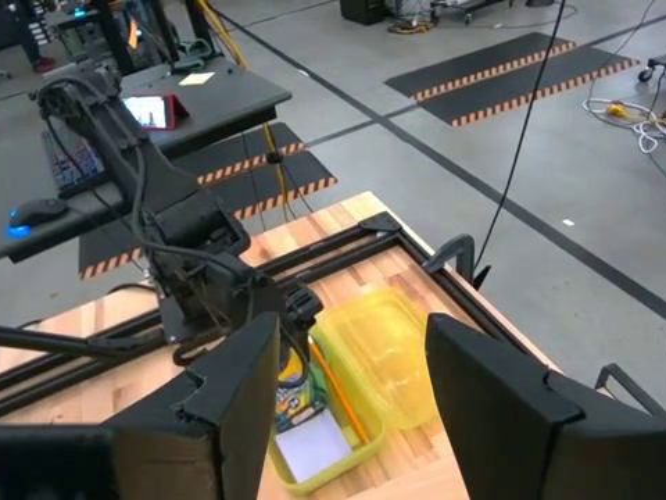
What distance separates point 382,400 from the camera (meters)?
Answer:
0.59 metres.
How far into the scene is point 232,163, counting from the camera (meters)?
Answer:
2.87 metres.
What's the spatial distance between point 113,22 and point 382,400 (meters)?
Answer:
3.40 metres.
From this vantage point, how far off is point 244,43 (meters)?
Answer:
5.00 metres.
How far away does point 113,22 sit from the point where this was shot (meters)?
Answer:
3.03 metres.
